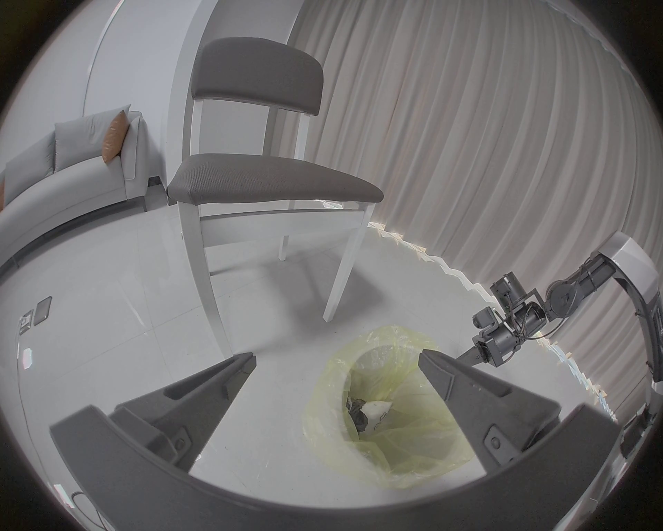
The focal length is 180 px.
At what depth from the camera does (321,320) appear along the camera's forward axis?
0.599 metres

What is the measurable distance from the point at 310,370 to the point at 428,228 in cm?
121.6

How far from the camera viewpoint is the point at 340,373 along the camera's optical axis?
9.25 inches

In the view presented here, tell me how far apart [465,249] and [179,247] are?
1.695 meters

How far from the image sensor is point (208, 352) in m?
0.399

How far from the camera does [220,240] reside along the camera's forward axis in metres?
0.224

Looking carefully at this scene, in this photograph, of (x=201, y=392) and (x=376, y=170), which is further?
(x=376, y=170)

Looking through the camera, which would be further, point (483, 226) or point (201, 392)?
point (483, 226)

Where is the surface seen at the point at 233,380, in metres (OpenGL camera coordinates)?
(-0.047, -0.054, -0.069)

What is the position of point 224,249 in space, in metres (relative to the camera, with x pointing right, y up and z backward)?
(-0.505, 0.080, -0.762)

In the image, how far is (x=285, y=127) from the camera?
1.636 metres

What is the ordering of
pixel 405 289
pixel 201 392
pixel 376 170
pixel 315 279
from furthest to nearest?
pixel 376 170
pixel 405 289
pixel 315 279
pixel 201 392

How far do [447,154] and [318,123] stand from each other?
3.856ft

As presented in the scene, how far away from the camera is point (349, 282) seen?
2.655ft

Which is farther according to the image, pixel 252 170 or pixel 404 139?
pixel 404 139

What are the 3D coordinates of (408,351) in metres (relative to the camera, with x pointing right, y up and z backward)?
(0.143, -0.158, -0.302)

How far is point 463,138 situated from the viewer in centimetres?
84.4

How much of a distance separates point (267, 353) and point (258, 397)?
12.3 centimetres

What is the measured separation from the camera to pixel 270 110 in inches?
65.59

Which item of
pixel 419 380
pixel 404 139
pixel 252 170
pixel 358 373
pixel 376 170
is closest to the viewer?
pixel 252 170

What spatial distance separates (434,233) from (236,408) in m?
1.397

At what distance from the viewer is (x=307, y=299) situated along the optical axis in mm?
659

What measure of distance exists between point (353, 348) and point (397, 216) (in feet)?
4.135
